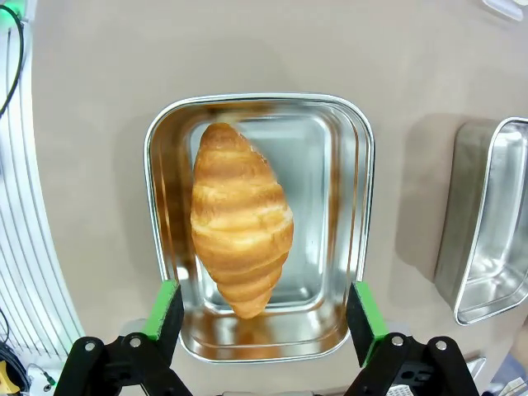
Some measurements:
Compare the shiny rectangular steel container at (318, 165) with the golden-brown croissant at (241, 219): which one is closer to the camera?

the golden-brown croissant

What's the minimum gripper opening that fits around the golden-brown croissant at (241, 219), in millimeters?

66 millimeters

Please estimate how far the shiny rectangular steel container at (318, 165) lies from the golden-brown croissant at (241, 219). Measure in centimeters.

7.3 centimeters

